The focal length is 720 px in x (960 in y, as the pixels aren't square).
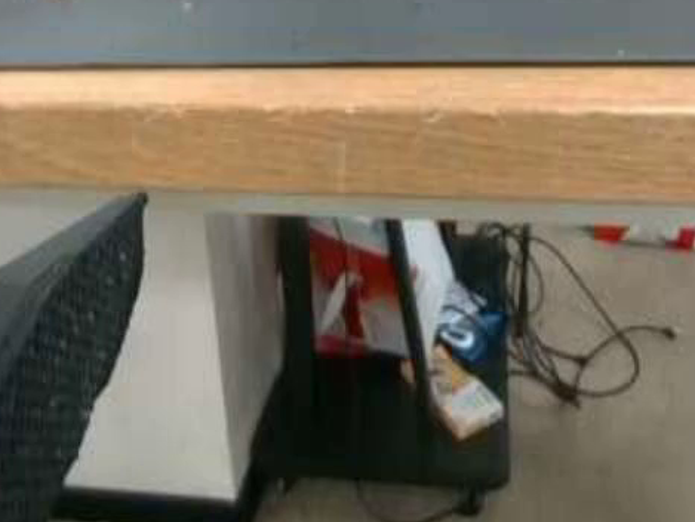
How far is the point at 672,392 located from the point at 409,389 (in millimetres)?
543

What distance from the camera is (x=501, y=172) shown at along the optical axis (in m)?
0.20

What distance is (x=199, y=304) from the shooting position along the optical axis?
3.557ft

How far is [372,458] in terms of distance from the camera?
3.977ft

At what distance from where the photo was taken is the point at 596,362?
58.74 inches

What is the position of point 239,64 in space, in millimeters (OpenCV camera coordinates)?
(-36, -49, 237)

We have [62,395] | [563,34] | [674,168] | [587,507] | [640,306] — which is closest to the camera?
[62,395]

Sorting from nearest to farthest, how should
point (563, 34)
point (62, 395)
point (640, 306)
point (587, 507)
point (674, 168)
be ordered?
point (62, 395), point (674, 168), point (563, 34), point (587, 507), point (640, 306)

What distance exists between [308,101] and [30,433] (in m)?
0.13

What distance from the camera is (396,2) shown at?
0.30m

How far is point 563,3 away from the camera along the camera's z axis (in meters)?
0.28

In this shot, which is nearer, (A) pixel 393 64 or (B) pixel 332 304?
(A) pixel 393 64

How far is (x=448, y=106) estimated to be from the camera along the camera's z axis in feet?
0.65

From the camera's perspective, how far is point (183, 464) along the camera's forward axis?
118.9 cm

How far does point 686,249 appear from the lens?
5.923ft

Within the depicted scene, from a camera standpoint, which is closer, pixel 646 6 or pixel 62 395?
pixel 62 395

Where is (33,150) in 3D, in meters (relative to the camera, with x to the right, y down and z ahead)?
(-0.100, -0.026, 0.230)

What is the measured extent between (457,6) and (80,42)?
149mm

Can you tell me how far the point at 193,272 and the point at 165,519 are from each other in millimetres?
355

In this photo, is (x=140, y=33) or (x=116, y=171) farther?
(x=140, y=33)

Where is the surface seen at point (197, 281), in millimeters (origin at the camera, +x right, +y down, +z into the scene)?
(-220, 22, 1071)

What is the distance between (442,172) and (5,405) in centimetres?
13.9

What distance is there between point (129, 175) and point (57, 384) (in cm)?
13.7
